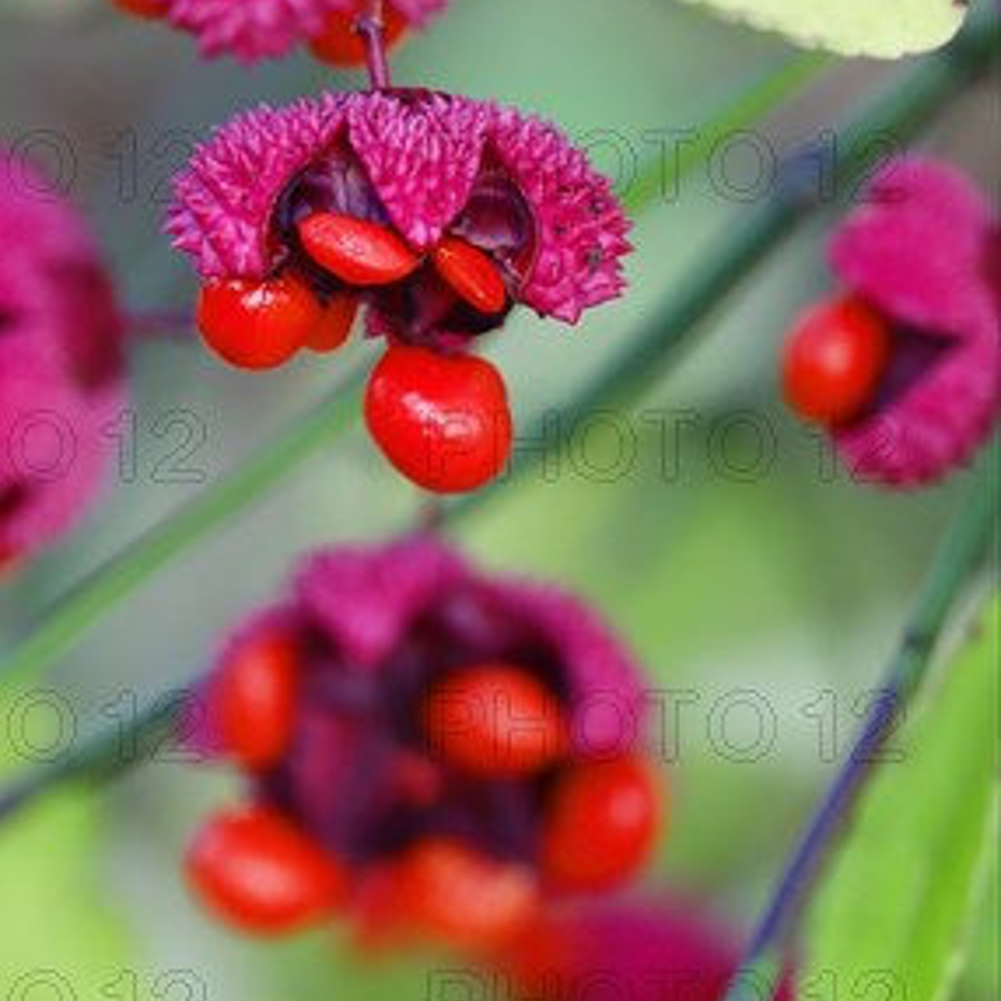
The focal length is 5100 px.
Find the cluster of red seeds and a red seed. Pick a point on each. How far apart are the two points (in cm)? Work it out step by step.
Cluster of red seeds: at (432, 866), depth ~ 20.9 cm
Red seed: at (446, 897), depth ~ 21.0 cm
Gap across the image ~ 0.1 cm
Depth gap = 21.0 - 20.9 = 0.1 cm
Straight-line distance = sqrt(gap across the image**2 + depth gap**2) = sqrt(0.1**2 + 0.1**2) = 0.1 cm
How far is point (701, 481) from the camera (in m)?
0.273
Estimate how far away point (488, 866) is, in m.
0.210
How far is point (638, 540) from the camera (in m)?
0.270
